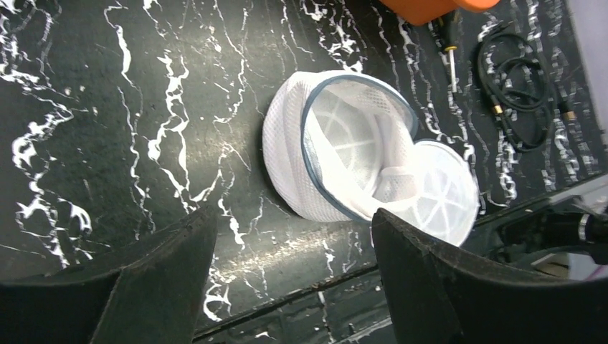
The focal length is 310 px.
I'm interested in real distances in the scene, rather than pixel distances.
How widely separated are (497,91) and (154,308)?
0.536 meters

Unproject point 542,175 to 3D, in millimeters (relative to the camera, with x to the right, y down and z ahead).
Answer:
(401, 0, 503)

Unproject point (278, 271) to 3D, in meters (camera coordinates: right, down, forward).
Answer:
(-0.022, 0.106, 0.340)

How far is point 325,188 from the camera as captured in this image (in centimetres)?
26.3

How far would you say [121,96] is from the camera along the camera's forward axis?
30.2cm

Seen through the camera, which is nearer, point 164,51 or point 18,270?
point 18,270

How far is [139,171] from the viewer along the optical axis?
0.991ft

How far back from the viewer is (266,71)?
0.356m

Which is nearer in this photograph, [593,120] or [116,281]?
[116,281]

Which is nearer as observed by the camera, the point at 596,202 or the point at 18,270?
the point at 18,270

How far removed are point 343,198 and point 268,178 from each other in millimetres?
103

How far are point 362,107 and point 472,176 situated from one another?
0.220 meters

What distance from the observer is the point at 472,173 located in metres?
0.450

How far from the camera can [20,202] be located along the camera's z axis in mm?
268

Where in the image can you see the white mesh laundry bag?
(315, 179)

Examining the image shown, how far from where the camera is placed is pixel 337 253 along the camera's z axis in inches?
14.41

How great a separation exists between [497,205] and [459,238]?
108mm

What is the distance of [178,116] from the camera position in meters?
0.319
